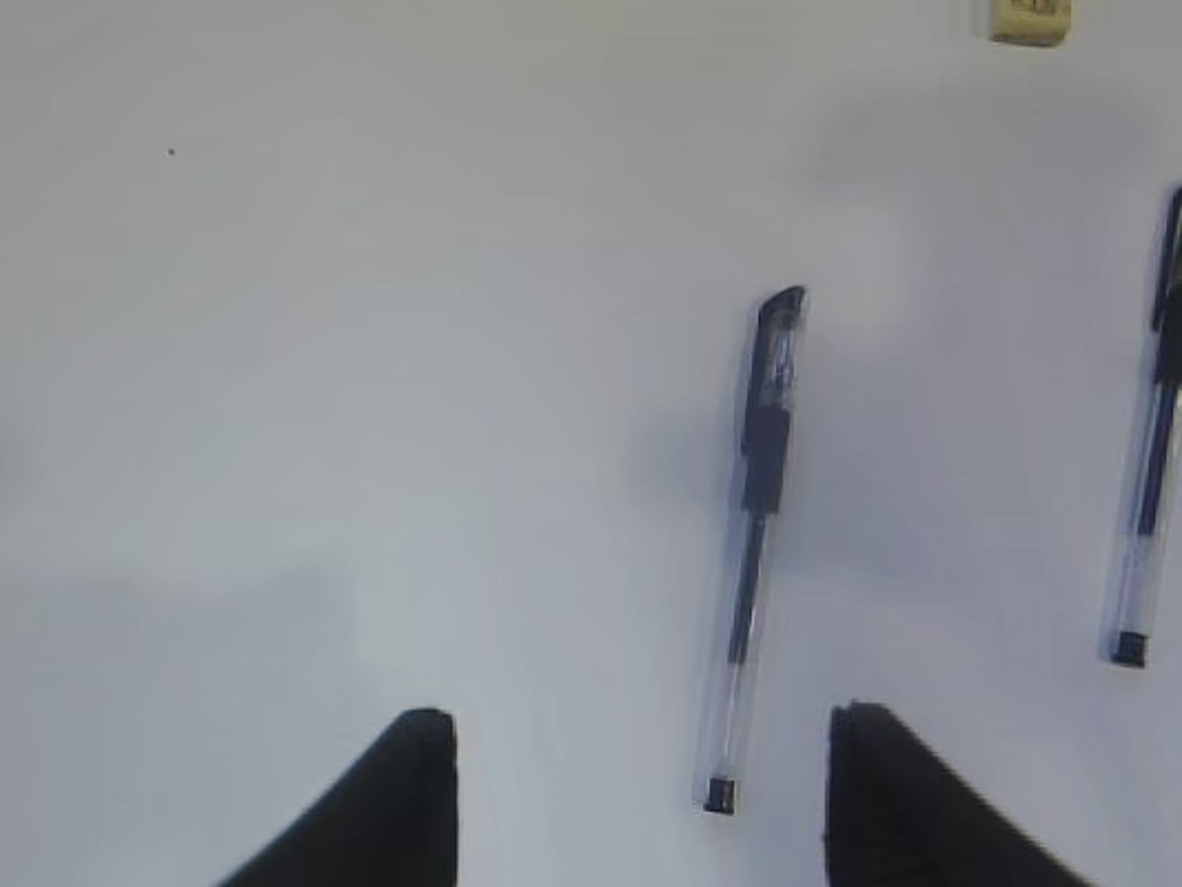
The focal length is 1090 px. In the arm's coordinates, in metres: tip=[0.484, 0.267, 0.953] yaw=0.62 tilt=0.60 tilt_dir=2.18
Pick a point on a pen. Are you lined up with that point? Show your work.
Pen: at (1180, 304)
Going straight down, the gripper lands at: (624, 762)
Gap right in the image ≈ 0.162 m
Gap up in the image ≈ 0.132 m
Image right, in the arm's axes = (cos(yaw), sin(yaw)) = (cos(0.62), sin(0.62)) = (0.814, 0.581)
Image up, in the arm's axes = (-sin(yaw), cos(yaw)) = (-0.581, 0.814)
Move = gap right · image right + gap up · image up = 0.162 · (0.814, 0.581) + 0.132 · (-0.581, 0.814) = (0.055, 0.202) m
Target = tip + move = (0.484, 0.267) + (0.055, 0.202) = (0.539, 0.469) m
Length of the move = √(0.055² + 0.202²) = 0.209 m
Lined up (within 0.02 m)? 0.209 ≥ 0.02, so no
